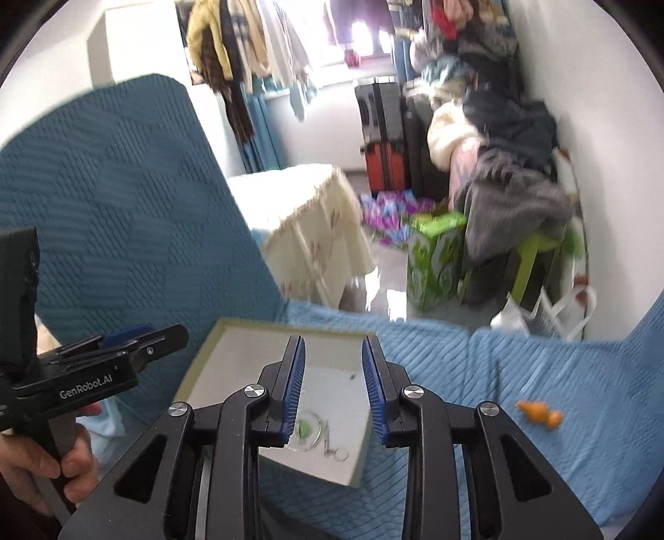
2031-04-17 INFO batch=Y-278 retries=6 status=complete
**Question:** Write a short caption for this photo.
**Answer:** A robot gripper reaches over a shallow box on blue quilted fabric in a cluttered room with hanging clothes.

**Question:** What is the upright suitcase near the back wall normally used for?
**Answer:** Carrying belongings when travelling

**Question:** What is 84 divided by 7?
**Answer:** 84 divided by 7 is 12.

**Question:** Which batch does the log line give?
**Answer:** The log line gives batch Y-278.

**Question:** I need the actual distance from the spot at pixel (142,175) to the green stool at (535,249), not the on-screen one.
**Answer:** 82.3 cm.

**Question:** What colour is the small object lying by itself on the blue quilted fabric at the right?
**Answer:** Orange

